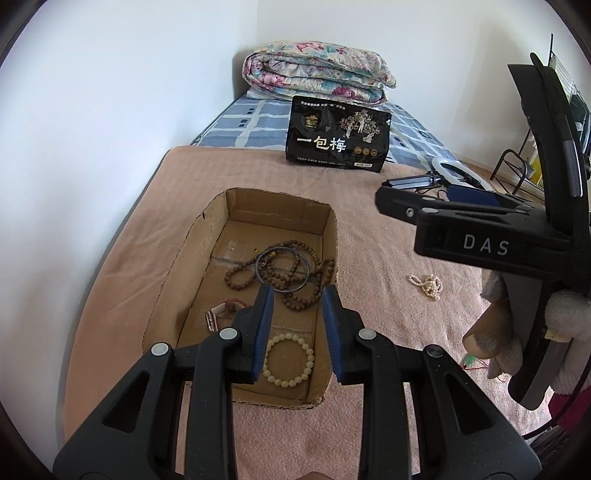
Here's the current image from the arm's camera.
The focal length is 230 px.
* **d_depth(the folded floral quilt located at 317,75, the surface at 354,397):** 68.0 centimetres
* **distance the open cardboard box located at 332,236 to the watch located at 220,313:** 16.6 centimetres
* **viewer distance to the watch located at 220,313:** 24.4 centimetres
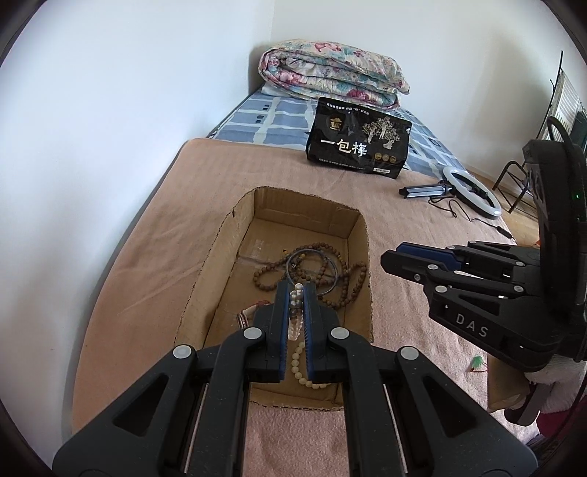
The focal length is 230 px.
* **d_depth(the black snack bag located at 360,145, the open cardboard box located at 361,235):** 17.2 centimetres
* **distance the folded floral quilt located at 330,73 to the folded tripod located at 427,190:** 76.0 centimetres
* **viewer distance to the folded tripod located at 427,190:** 47.7 centimetres
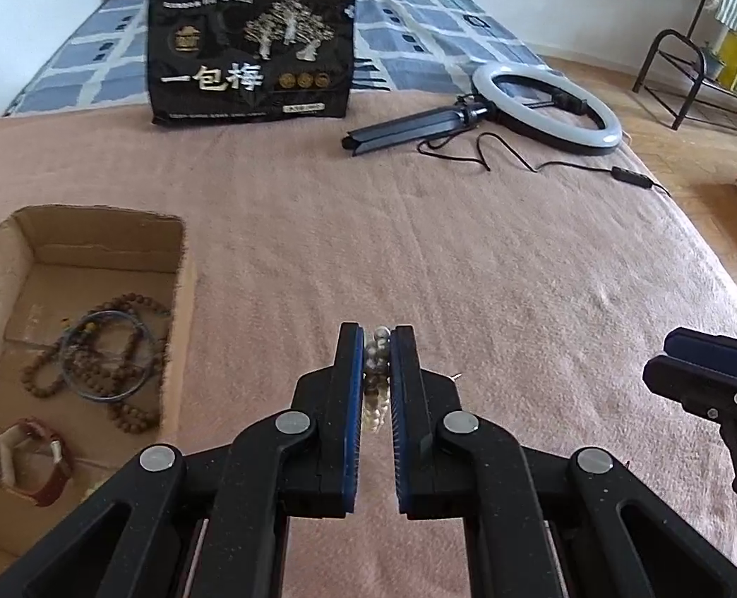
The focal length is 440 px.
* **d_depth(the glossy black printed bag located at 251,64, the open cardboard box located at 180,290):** 16.5 centimetres
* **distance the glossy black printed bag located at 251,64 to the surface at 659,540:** 49.3 centimetres
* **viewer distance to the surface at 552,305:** 35.9 centimetres
